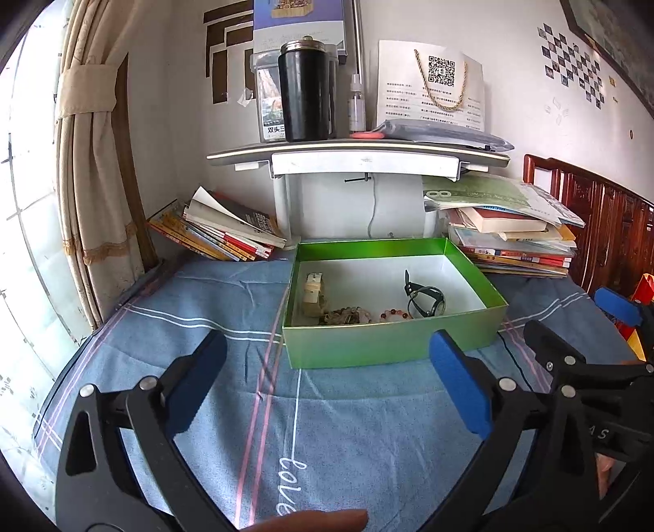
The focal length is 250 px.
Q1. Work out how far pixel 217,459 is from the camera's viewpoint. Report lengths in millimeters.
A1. 172 mm

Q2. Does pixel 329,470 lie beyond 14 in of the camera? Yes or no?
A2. no

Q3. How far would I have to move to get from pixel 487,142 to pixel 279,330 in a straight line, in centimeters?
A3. 43.0 cm

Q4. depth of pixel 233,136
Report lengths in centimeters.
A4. 53.9 cm

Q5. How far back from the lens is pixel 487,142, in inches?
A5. 12.0 in

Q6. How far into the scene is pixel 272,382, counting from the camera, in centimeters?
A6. 26.7 cm

